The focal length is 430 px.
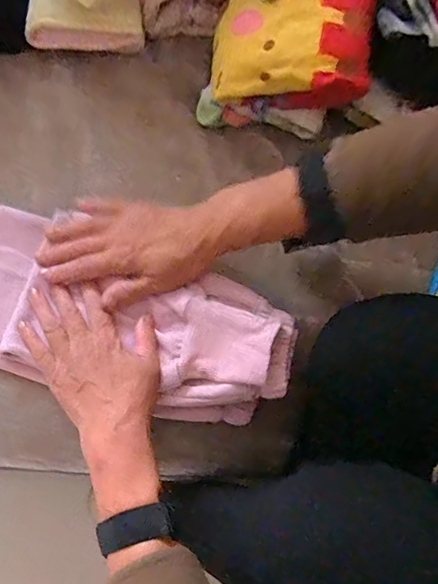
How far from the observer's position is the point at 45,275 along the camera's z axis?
1.333 ft

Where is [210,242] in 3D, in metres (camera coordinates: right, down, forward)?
(-0.013, -0.036, 0.401)

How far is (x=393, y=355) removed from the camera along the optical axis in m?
0.429

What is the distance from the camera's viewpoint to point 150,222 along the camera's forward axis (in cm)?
41.9

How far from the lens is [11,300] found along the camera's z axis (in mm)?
400

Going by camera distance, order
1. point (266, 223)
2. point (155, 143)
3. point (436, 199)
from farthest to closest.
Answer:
point (155, 143), point (266, 223), point (436, 199)

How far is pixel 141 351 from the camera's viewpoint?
1.235ft

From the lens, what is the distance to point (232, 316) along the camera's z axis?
15.64 inches

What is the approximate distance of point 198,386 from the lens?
0.380 m

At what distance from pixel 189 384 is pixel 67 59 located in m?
0.391

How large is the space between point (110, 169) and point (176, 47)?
0.593ft

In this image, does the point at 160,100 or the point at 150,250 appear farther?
the point at 160,100

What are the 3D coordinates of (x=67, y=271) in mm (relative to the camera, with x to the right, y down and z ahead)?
(-147, -16, 406)

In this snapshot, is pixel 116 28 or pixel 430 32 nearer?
pixel 430 32

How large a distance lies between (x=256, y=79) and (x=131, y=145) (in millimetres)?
134

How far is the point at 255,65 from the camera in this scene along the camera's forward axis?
475mm

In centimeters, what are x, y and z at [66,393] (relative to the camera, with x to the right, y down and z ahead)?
(-13.3, 8.9, 34.9)

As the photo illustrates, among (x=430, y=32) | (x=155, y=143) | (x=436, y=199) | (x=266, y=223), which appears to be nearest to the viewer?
(x=436, y=199)

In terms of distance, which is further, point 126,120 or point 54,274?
point 126,120

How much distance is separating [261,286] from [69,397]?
0.774ft

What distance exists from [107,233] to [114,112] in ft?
0.541

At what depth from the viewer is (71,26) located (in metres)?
0.500

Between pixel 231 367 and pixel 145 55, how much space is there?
15.03 inches
